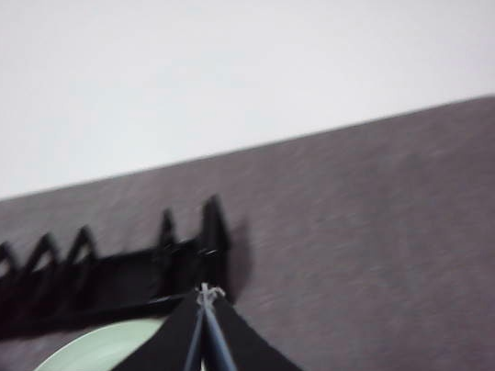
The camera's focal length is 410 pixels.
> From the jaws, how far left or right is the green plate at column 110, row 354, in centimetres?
10.3 centimetres left
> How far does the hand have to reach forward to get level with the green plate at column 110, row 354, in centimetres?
Around 25.0 centimetres
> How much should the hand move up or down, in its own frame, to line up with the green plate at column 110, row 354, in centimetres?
21.9 centimetres down
